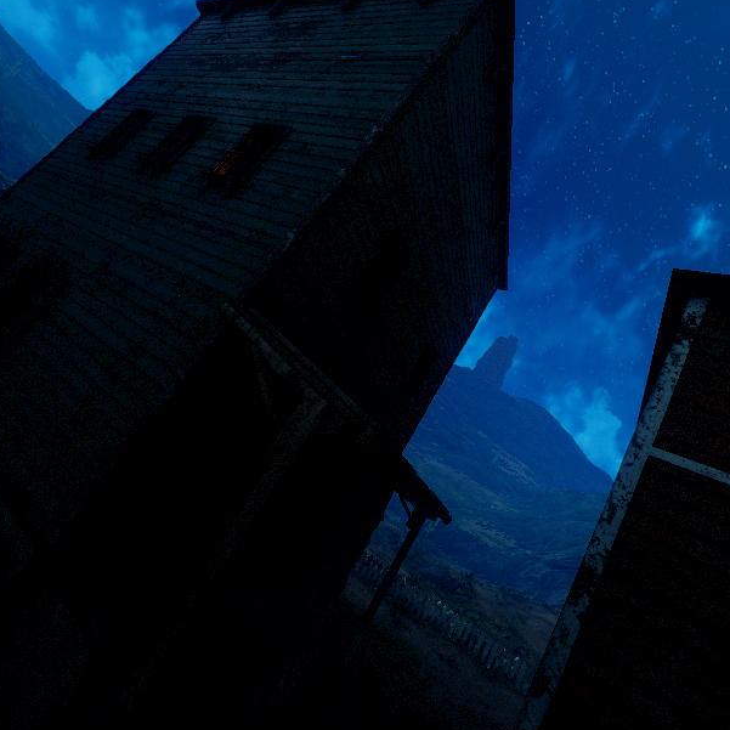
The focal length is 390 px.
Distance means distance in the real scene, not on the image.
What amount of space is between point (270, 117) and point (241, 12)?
17.9 ft

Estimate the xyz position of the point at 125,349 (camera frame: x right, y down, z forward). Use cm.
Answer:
(-301, -21, 485)

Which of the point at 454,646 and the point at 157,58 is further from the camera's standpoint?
the point at 454,646

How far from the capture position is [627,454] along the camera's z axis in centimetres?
399

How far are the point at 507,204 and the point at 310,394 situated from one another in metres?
8.91

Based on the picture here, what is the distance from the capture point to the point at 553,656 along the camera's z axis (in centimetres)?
347

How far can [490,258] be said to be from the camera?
11297 millimetres

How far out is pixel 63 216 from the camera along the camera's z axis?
23.1 feet

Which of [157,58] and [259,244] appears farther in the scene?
[157,58]

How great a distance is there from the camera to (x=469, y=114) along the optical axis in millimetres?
7178

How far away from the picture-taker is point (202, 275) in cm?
508

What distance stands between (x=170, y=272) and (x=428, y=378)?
290 inches

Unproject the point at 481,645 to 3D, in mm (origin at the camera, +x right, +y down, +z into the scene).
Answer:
(4283, 10308, 14624)

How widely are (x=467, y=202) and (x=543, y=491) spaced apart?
3280 inches

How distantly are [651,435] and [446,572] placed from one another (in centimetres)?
2505

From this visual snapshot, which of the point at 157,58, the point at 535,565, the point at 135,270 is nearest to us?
the point at 135,270

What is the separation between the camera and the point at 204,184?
19.7 ft

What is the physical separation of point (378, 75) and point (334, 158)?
193cm

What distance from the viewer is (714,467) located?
367 cm

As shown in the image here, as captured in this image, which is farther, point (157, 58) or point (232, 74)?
point (157, 58)

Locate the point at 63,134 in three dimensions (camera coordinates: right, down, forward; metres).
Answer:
(-50.84, -39.00, 64.03)

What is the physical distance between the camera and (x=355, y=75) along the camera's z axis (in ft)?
20.6

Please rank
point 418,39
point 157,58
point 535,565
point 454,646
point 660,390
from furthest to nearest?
point 535,565 → point 454,646 → point 157,58 → point 418,39 → point 660,390
